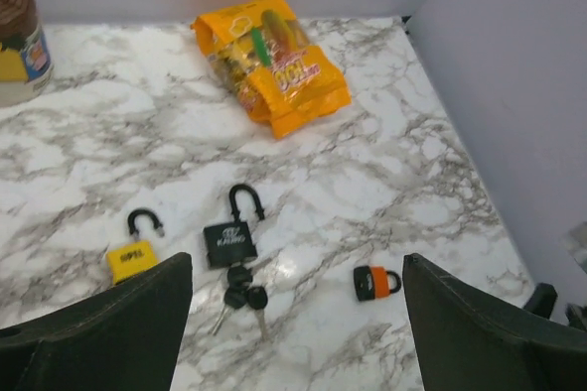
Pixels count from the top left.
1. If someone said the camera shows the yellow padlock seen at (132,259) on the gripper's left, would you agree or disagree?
agree
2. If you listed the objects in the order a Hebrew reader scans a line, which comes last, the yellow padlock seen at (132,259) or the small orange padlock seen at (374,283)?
the yellow padlock
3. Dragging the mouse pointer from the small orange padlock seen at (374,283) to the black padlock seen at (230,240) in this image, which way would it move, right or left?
left
